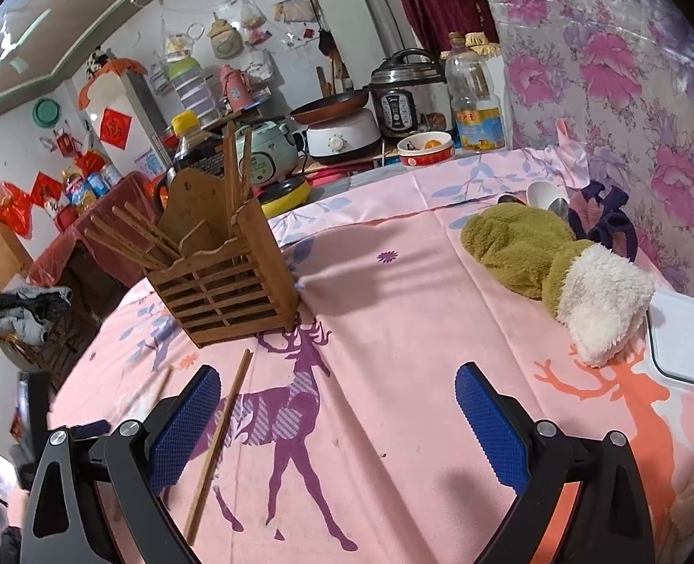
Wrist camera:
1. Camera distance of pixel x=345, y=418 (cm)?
20.1 cm.
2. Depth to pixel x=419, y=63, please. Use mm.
653 mm.
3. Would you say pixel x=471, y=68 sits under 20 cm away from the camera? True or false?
False.
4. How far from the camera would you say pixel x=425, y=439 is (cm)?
17.0 cm.
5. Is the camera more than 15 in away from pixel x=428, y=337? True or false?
False.
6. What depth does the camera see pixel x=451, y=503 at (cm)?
12.9 cm.
